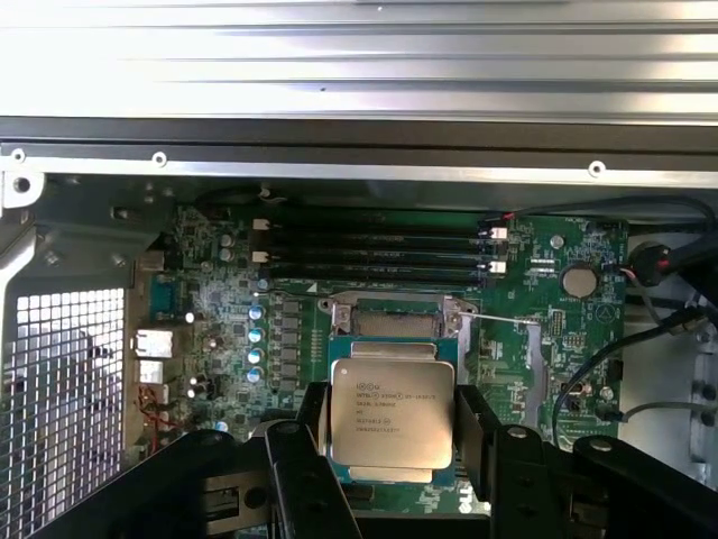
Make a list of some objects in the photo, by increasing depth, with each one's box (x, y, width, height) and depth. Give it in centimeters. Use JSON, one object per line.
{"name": "black cable", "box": [494, 195, 222, 36], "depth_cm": 19.0}
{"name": "black cable", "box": [551, 307, 152, 140], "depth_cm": 24.0}
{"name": "black cable", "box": [194, 185, 64, 23], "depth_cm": 25.8}
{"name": "metal CPU socket bracket", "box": [319, 291, 160, 47], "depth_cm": 28.1}
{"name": "black cable", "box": [628, 221, 79, 15], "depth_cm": 28.4}
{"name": "black cable", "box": [620, 401, 97, 21], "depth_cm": 28.8}
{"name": "black RAM slot", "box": [269, 252, 221, 19], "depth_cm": 29.0}
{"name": "green motherboard", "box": [150, 204, 477, 309], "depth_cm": 29.1}
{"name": "black RAM slot", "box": [270, 223, 208, 17], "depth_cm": 29.3}
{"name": "black RAM slot", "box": [259, 235, 222, 15], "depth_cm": 29.3}
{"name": "black RAM slot", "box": [270, 258, 218, 14], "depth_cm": 29.4}
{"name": "black cable", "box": [625, 293, 60, 17], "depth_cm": 29.4}
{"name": "black RAM slot", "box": [267, 264, 218, 22], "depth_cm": 29.5}

